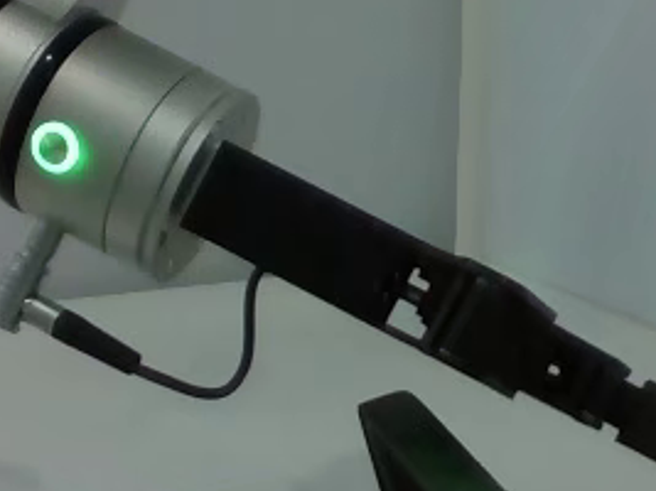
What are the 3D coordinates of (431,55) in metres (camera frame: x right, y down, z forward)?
(0.063, -0.116, 0.905)

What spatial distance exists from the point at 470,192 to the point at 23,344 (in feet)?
1.01

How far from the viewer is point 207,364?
73.7 cm

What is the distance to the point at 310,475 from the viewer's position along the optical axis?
1.951 feet

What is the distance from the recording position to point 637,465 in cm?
60.0

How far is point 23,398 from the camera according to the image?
67.9 centimetres

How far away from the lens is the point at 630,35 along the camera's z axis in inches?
30.34

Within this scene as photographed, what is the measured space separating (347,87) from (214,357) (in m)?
0.22

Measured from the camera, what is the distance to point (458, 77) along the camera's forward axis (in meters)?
0.92

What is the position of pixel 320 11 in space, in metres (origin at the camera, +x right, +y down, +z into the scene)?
(-0.004, -0.136, 0.862)

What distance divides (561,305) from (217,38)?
0.24 meters

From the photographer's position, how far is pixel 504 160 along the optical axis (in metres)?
0.89

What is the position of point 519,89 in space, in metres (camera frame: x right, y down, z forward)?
(0.112, -0.091, 0.867)

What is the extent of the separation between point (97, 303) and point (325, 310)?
0.423 ft

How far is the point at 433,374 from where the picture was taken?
2.369 ft

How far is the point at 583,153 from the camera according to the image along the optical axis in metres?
0.82
